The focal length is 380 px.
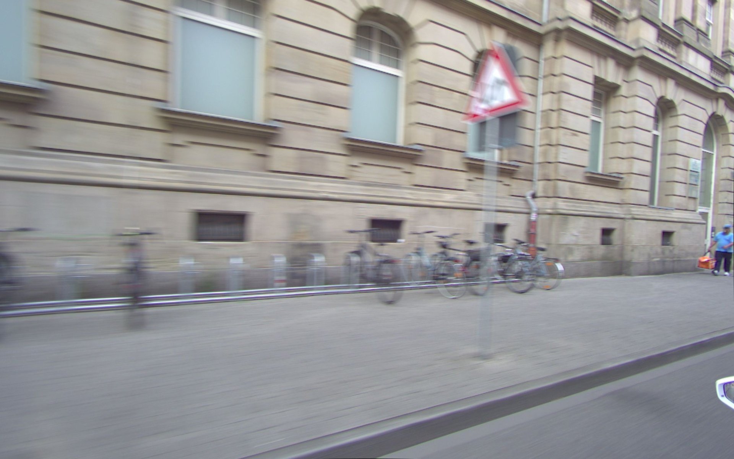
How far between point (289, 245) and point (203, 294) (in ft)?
5.53

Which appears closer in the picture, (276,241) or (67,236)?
(67,236)

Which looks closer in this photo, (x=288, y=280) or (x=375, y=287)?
(x=375, y=287)

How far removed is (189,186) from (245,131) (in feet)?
4.61

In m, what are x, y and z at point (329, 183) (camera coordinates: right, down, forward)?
(-0.81, -0.95, 7.55)

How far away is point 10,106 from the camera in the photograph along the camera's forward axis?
5.19m

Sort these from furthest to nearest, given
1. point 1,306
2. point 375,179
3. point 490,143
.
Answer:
point 375,179, point 1,306, point 490,143

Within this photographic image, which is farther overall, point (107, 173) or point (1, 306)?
point (107, 173)

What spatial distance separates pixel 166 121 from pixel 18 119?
184 centimetres

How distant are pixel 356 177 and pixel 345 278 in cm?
218

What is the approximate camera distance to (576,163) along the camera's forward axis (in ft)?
35.7

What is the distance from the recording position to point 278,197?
6869mm

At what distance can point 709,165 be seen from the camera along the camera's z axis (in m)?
16.0

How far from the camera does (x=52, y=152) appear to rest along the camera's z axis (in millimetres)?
5410

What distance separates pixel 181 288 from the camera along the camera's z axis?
542 centimetres

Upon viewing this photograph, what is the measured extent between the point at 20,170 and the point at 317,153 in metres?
4.46

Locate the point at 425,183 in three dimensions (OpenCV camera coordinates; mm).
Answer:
(1315, -1121, 8923)

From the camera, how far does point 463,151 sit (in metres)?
9.41

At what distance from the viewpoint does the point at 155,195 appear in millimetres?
5893

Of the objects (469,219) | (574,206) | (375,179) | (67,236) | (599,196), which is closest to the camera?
(67,236)

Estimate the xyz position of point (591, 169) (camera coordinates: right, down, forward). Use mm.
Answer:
(7087, -1923, 12049)

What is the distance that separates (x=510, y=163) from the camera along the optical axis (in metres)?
10.2

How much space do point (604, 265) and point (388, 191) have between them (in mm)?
7515
